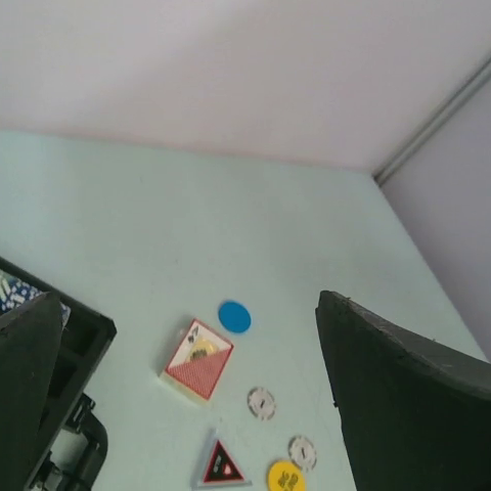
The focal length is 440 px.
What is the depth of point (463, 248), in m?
0.893
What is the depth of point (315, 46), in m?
0.715
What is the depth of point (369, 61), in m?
0.772
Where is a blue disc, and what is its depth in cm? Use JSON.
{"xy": [233, 316], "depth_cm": 64.0}
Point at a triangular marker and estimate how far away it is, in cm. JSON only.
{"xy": [221, 467], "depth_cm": 50.3}
